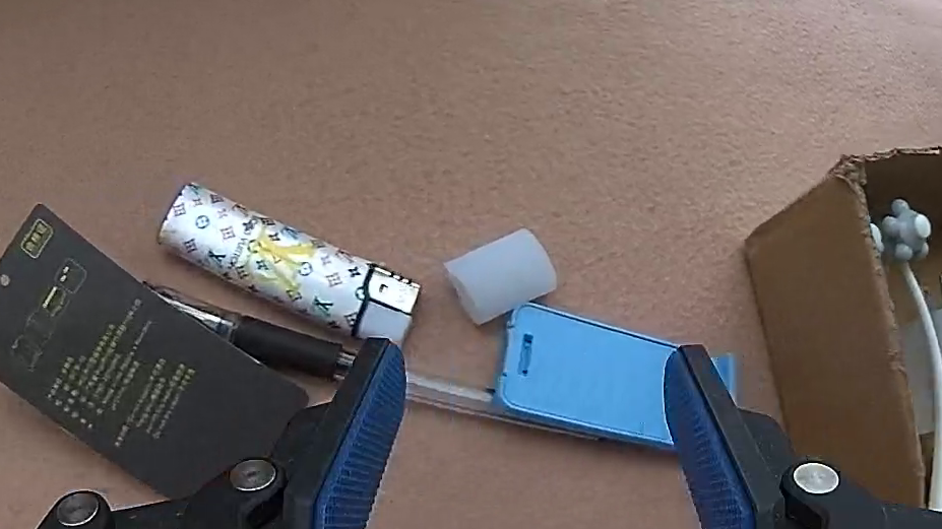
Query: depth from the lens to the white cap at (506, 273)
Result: 188 millimeters.
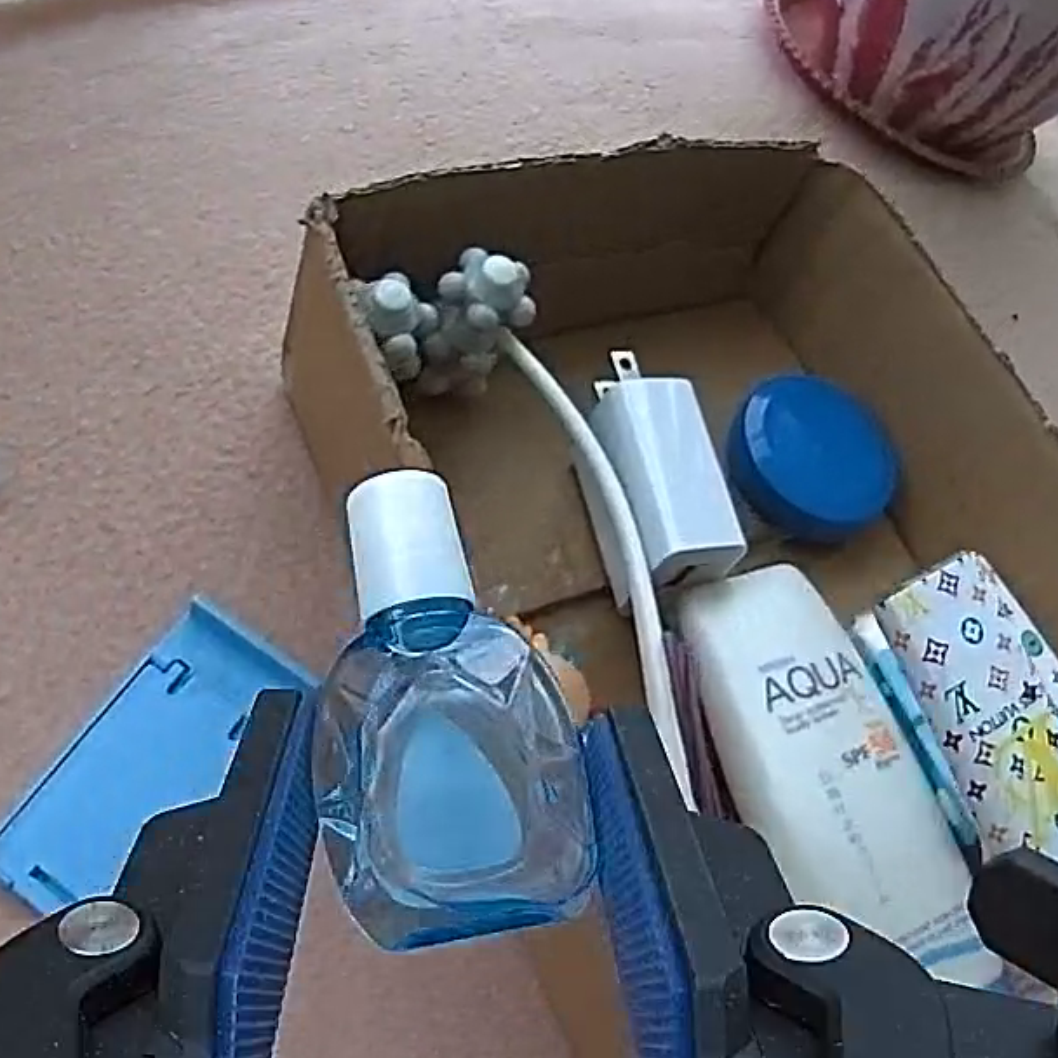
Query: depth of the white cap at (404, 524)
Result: 124 millimeters.
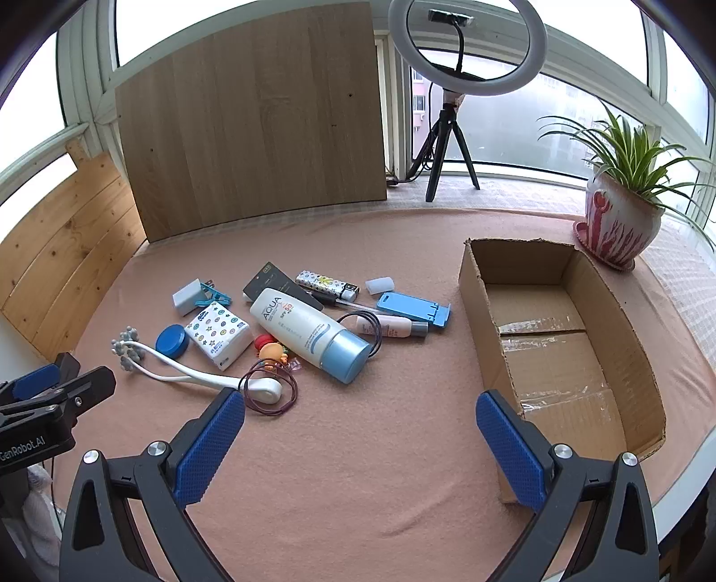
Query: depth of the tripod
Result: 402 millimeters.
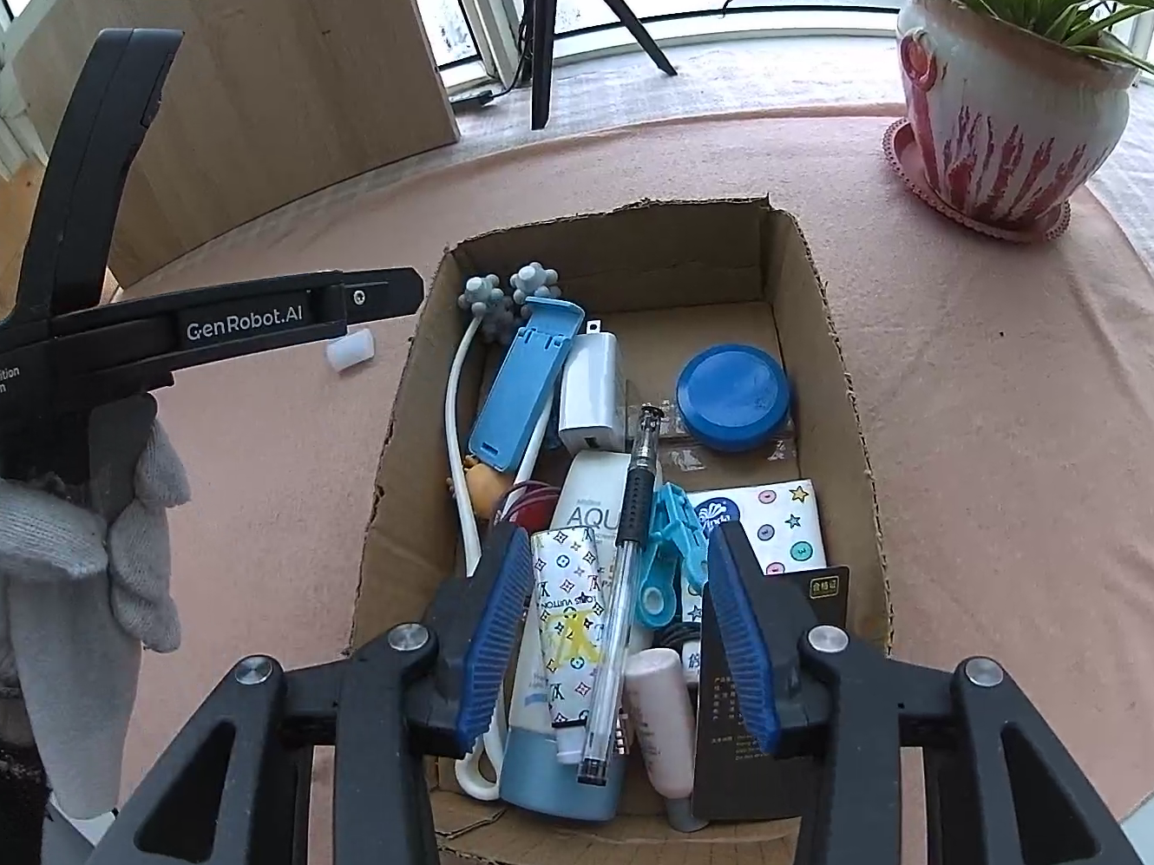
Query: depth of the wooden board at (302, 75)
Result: 366 millimeters.
